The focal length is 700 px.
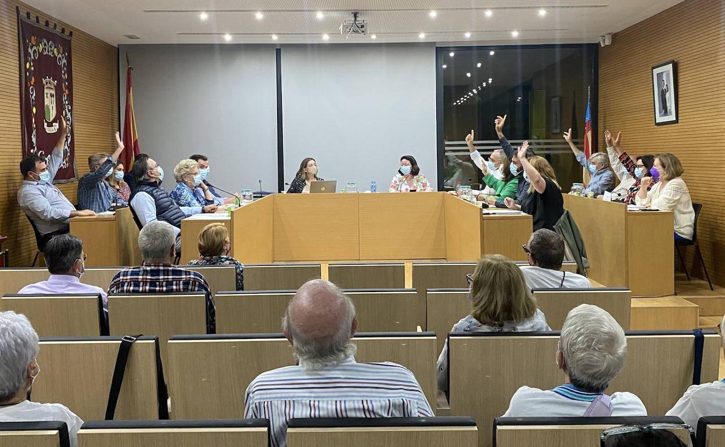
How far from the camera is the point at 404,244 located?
28.1 ft

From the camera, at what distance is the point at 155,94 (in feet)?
35.5

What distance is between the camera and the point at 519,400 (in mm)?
1899

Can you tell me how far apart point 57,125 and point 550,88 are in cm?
731

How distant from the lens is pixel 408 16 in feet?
28.4

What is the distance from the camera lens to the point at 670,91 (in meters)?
8.28

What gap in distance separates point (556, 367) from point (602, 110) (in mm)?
9171

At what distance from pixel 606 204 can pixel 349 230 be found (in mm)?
3120

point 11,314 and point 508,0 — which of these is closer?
point 11,314

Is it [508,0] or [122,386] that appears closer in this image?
[122,386]

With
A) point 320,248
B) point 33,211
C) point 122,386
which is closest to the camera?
point 122,386

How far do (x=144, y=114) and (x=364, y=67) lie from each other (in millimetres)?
3519

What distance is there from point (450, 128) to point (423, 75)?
3.15 feet

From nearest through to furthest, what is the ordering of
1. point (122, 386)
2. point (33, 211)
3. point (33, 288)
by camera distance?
1. point (122, 386)
2. point (33, 288)
3. point (33, 211)

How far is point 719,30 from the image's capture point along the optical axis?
7.25 meters

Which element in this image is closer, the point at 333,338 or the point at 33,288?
the point at 333,338

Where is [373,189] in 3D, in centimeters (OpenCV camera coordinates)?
(14, -45, 931)

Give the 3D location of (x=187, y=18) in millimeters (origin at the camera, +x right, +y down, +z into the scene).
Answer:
(-2154, -2519, 8570)

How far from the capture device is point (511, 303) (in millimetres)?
2711

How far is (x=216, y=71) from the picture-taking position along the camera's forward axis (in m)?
10.9

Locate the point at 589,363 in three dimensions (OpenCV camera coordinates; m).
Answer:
(0.61, 0.37, 1.87)

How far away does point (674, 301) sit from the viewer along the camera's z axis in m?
5.97

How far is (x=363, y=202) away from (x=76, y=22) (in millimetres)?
4267
